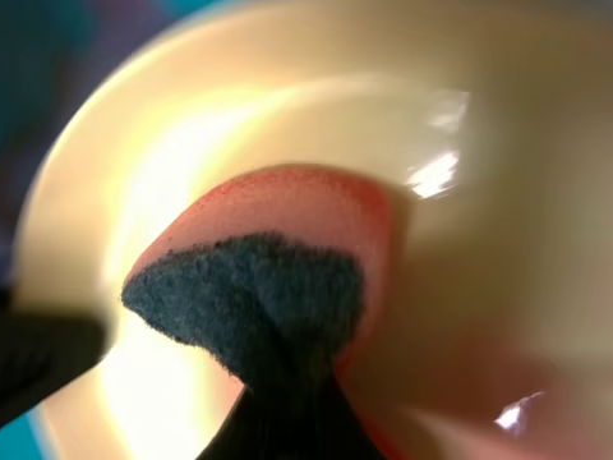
Query: How far into the scene is pixel (x=385, y=382), counting from the camera?
Result: Approximately 9.4 centimeters.
Query: Pixel (x=193, y=192) or pixel (x=302, y=266): which one is nearer the camera?
Result: Pixel (x=302, y=266).
Query: Identify the one closer to the camera: pixel (x=571, y=155) or pixel (x=189, y=130).
Result: Pixel (x=571, y=155).
Query: Please estimate how far pixel (x=353, y=83) lies from pixel (x=571, y=155).
Result: Approximately 4.0 centimeters.
Query: distance camera pixel (x=353, y=83)
Result: Approximately 7.9 centimeters.
Query: Need depth of pixel (x=211, y=41) from the camera.
Result: Approximately 8.7 centimeters.
